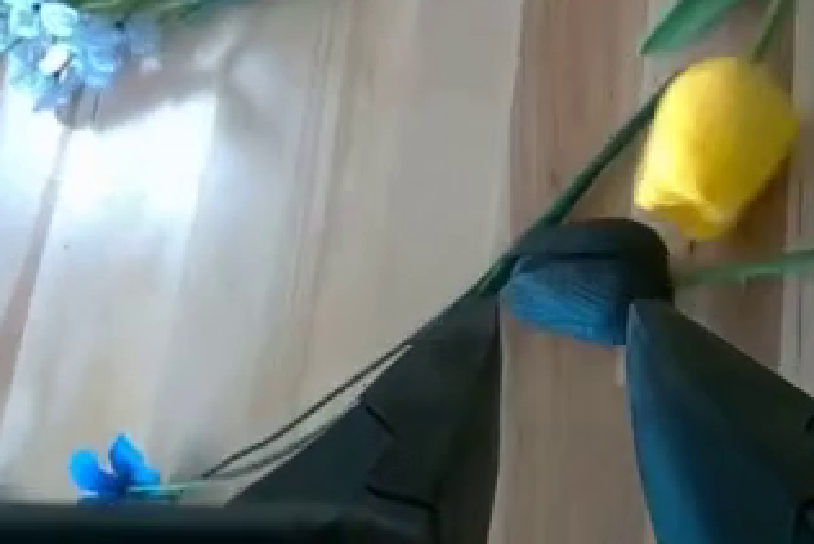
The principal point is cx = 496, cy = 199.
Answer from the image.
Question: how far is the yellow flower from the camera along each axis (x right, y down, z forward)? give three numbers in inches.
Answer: (2.3, -0.7, 8.1)

